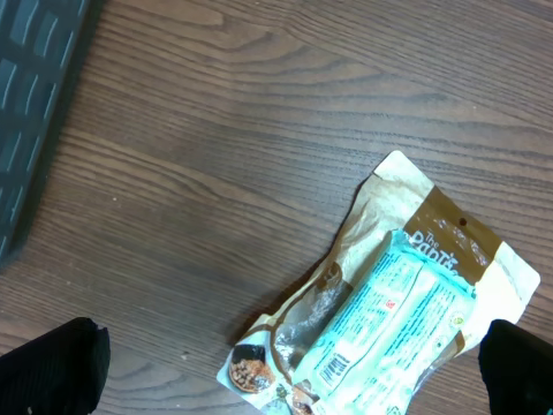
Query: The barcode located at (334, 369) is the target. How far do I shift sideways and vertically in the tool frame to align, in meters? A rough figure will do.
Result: It's 0.04 m to the right and 0.14 m down.
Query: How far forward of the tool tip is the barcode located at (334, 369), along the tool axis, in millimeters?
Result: It's 110 mm.
